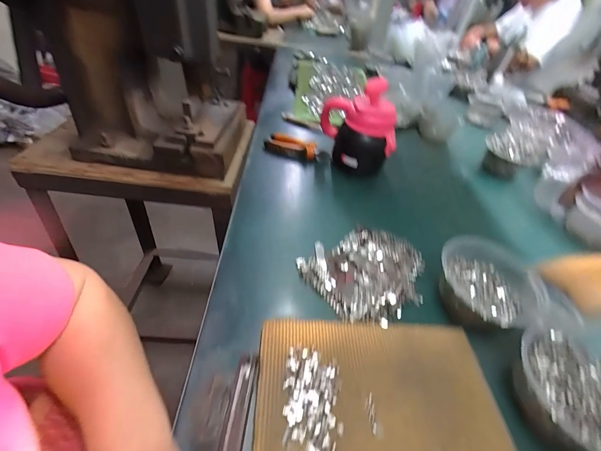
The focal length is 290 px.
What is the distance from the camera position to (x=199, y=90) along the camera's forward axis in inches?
21.94

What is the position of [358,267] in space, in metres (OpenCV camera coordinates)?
(0.082, 0.059, 0.411)

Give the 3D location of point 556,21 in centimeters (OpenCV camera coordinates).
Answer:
(117.9, -93.7, 133.9)

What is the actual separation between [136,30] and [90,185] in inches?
11.60

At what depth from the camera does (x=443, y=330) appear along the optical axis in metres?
0.38

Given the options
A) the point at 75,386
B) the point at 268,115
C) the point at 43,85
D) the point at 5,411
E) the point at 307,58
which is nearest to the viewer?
the point at 5,411

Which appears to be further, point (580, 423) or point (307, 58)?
point (307, 58)

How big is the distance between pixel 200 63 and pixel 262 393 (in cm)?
52.7

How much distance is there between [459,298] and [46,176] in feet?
2.39

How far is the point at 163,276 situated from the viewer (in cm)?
129.3

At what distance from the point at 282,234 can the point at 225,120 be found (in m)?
0.27

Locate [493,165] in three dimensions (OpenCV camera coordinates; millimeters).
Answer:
(463, -145, 699)

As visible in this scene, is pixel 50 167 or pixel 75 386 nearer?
pixel 75 386

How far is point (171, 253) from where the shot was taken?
3.872ft

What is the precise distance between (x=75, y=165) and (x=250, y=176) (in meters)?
0.33

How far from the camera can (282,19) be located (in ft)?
5.45

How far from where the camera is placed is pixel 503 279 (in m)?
0.43

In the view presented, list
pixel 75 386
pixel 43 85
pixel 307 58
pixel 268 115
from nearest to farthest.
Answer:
pixel 75 386, pixel 43 85, pixel 268 115, pixel 307 58

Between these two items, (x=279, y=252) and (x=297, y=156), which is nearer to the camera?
(x=279, y=252)

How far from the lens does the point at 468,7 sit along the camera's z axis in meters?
1.14

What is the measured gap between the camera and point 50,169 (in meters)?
0.54

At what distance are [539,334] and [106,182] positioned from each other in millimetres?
717

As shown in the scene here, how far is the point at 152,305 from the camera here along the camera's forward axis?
1.11 metres
